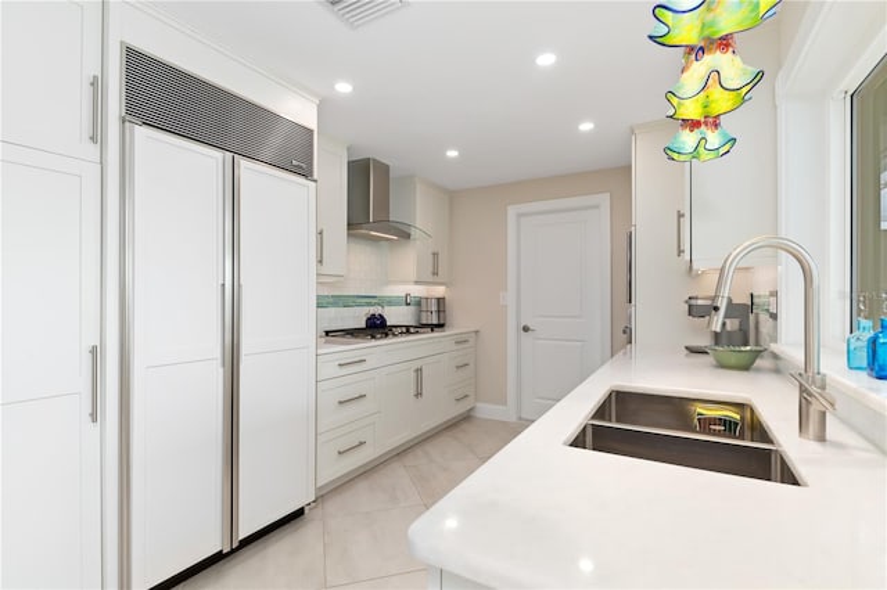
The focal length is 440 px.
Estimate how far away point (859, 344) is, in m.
1.153
